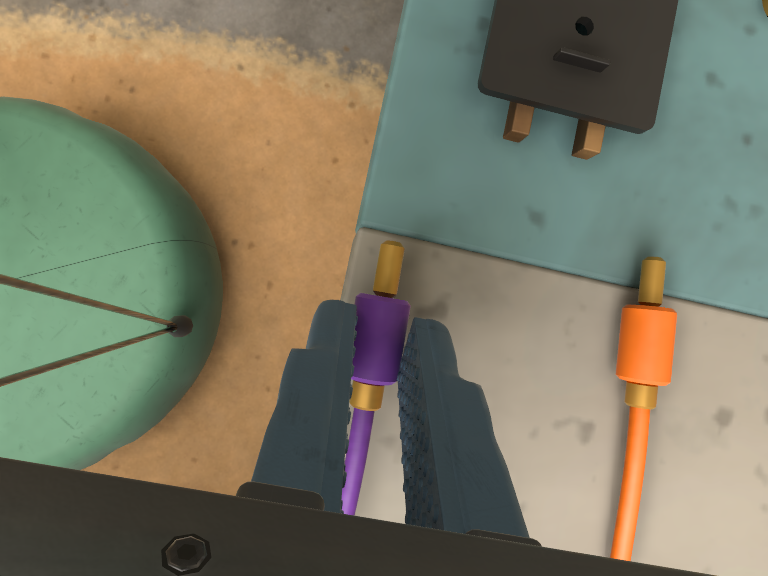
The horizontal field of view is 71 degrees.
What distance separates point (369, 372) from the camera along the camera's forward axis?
14.5 centimetres

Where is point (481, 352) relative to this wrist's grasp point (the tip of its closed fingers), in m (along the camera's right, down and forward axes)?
(0.033, 0.006, 0.022)

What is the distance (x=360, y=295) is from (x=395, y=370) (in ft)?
0.075

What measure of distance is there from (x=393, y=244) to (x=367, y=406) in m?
0.046

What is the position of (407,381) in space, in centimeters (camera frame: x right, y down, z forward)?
(0.6, 2.4, 13.6)

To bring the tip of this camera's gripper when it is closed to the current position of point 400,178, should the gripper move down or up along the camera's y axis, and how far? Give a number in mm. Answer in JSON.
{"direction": "up", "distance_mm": 50}

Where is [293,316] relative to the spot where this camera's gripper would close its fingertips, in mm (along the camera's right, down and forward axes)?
(-153, 34, 765)

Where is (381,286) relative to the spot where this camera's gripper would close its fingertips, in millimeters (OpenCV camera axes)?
(1, -15, -2)

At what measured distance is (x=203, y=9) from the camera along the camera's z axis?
0.911 metres

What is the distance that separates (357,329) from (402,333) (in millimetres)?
13

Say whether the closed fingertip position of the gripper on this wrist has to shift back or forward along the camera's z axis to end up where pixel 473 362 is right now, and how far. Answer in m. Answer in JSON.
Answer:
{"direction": "forward", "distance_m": 0.021}

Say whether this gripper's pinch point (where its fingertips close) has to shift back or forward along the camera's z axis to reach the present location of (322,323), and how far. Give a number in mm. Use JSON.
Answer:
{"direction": "back", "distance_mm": 20}

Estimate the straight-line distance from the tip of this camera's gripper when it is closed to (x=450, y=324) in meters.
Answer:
0.031

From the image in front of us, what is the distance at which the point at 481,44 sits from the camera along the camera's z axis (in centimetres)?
17.6

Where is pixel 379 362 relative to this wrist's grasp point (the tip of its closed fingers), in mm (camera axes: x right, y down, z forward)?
(1, 5, -7)

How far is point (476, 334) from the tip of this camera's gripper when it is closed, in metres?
0.038

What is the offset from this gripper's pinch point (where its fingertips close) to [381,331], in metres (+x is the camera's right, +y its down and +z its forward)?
(0.001, -0.003, -0.007)

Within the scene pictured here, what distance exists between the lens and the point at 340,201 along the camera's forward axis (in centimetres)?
93.0

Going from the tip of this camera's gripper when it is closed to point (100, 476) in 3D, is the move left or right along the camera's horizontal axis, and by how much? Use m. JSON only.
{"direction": "left", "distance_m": 0.030}

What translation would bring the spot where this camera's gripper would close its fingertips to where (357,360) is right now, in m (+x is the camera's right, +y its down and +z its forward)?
(-0.005, 0.005, -0.006)
